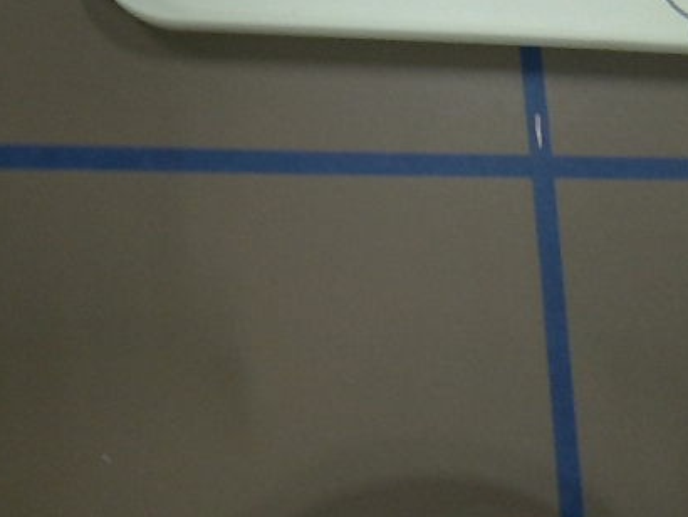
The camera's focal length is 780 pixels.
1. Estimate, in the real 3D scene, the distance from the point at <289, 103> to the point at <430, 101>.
2.4 inches
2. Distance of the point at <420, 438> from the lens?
12.0 inches
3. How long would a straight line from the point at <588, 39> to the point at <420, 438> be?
7.4 inches
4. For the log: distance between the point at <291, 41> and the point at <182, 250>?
4.0 inches
